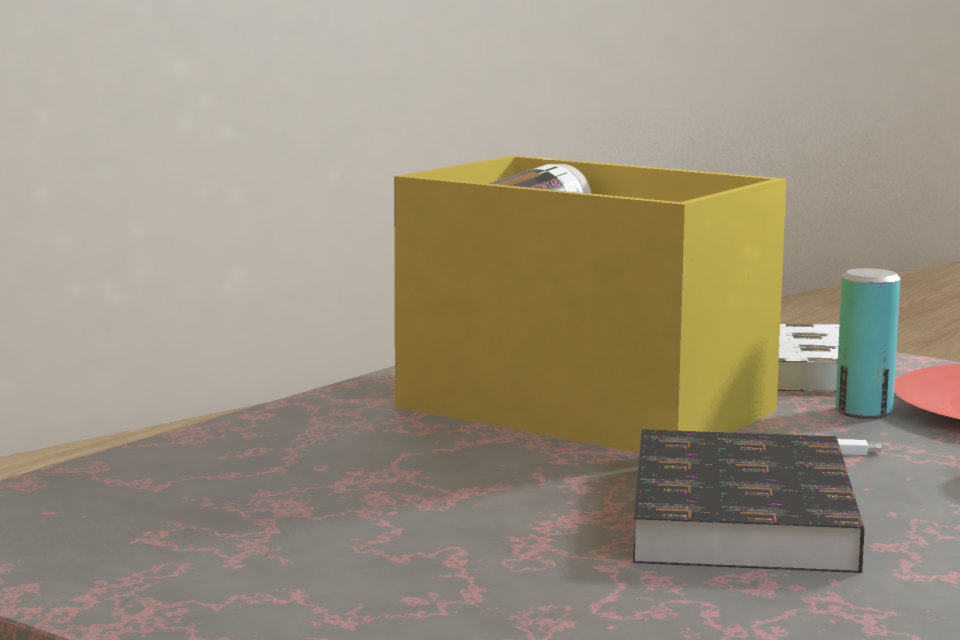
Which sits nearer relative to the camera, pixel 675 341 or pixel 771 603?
pixel 771 603

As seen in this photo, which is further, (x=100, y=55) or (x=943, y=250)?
(x=943, y=250)

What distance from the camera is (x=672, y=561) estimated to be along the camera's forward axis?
1275 millimetres

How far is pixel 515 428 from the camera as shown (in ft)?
5.312

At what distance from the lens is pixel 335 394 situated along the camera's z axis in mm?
1741

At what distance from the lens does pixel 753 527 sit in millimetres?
1264

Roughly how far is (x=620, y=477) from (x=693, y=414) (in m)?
0.107

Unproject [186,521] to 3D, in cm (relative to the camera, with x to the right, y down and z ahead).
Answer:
(-22.3, 15.3, 136.2)

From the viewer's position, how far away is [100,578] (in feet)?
4.068

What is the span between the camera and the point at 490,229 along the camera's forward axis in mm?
1597

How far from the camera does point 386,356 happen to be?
4.336 m

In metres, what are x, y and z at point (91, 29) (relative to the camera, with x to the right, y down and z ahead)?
(-0.793, -0.593, 3.656)

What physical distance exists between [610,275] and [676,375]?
0.338 ft

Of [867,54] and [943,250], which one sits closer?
[867,54]

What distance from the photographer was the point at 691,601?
1.204 m

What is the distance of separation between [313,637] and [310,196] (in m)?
3.017

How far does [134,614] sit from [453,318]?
0.541 meters
